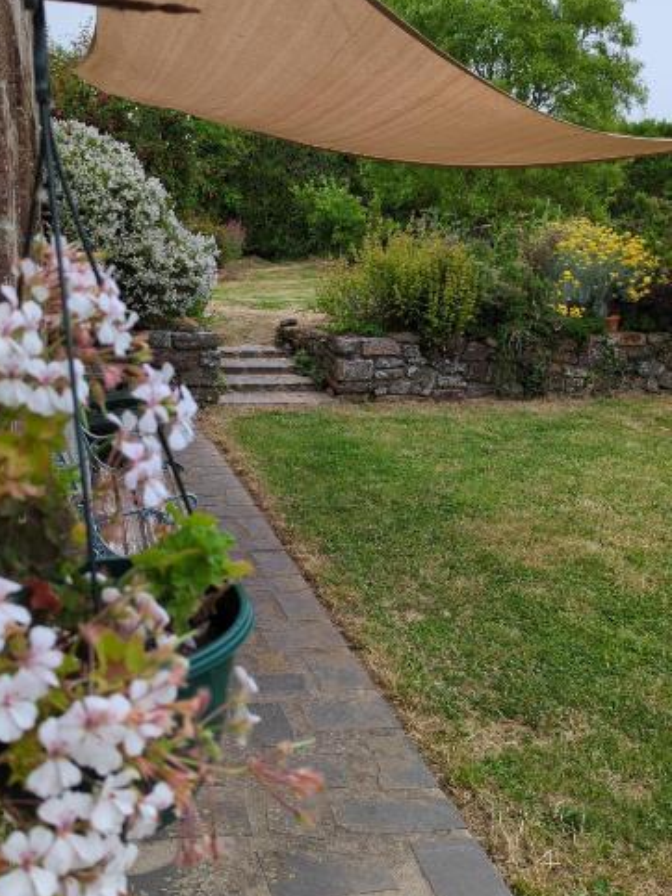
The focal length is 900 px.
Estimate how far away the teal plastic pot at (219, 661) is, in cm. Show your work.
Edge pixels: (248, 596), (207, 714)
Actual size ≈ 13.8 cm
Apparent size = √((248 - 207)² + (714 - 596)²) = 125 px
Depth = focal length · actual size / apparent size = 900 · 13.8 / 125 = 99.4 cm
